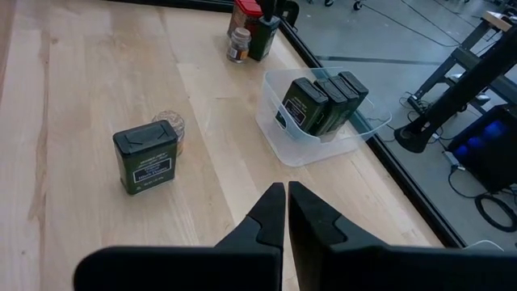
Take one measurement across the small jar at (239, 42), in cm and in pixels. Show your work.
Real size ≈ 6.5 cm
Endpoints: (235, 61), (243, 27)
Size in pixels = sqrt((243 - 235)^2 + (61 - 27)^2) = 35 px
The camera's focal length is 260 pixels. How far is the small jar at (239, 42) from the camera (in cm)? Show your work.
Distance from the camera = focal length * real size / size in pixels = 260 * 6.5 / 35 = 48.3 cm
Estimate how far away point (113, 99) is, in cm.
38.6
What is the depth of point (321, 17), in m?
3.187
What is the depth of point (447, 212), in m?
1.725
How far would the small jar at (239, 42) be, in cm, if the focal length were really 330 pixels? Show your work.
Distance from the camera = focal length * real size / size in pixels = 330 * 6.5 / 35 = 61.3 cm
